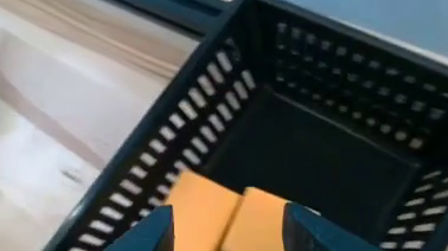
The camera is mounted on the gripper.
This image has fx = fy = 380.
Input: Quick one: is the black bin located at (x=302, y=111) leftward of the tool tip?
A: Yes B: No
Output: B
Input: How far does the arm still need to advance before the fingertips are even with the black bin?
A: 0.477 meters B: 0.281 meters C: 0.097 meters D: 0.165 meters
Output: C
